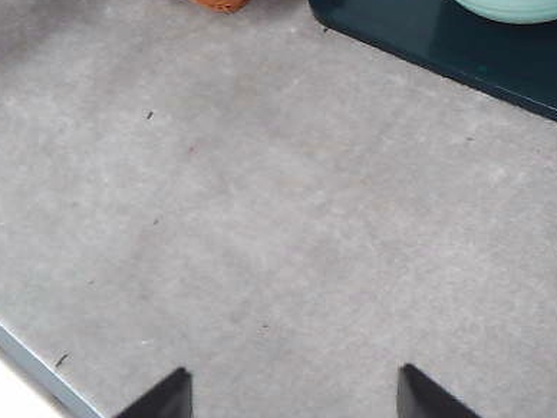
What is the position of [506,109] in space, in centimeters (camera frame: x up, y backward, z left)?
(5.2, -34.0, -11.9)

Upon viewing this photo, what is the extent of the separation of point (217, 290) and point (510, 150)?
168 millimetres

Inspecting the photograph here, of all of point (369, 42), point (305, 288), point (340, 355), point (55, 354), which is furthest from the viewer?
point (369, 42)

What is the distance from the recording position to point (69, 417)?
33.9 cm

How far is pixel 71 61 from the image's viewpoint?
45.6 centimetres

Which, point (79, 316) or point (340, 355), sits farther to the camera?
point (79, 316)

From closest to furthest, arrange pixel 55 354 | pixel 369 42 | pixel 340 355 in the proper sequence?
pixel 340 355
pixel 55 354
pixel 369 42

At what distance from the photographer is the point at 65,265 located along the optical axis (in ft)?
1.253

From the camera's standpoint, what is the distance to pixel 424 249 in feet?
1.047

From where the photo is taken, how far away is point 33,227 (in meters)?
0.402

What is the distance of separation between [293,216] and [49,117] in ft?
0.642

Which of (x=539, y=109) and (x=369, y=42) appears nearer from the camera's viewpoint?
(x=539, y=109)

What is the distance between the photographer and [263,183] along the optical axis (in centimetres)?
36.4

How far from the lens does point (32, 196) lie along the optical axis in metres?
0.413

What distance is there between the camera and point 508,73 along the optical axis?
1.133 ft

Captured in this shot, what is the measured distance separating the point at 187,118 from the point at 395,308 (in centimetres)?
17.9

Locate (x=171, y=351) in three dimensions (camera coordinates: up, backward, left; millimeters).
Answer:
(-74, -337, 56)

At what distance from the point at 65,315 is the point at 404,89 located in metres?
0.229

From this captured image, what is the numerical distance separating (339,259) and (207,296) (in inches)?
2.90

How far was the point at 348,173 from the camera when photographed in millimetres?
351

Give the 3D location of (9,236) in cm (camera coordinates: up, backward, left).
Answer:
(-1.7, -40.4, 16.6)

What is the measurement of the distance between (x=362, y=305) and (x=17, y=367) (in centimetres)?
19.6

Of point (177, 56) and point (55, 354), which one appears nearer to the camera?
point (55, 354)
